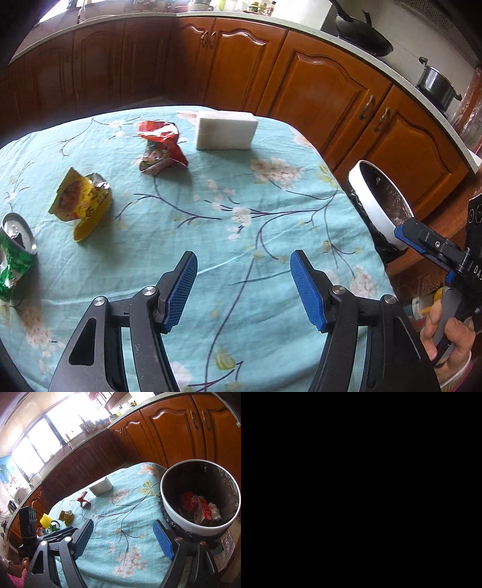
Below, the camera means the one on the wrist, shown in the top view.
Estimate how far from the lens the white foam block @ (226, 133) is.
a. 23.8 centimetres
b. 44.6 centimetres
a. 23.8 centimetres
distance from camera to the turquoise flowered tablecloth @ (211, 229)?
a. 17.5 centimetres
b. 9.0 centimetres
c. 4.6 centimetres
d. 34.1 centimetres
a. 17.5 centimetres
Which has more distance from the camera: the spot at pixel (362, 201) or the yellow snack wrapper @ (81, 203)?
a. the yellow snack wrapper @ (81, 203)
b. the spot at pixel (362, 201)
b. the spot at pixel (362, 201)
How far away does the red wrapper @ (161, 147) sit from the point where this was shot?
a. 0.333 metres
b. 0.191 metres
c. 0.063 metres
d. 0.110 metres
b. 0.191 metres
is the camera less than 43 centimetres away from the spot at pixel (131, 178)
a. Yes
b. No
a. Yes
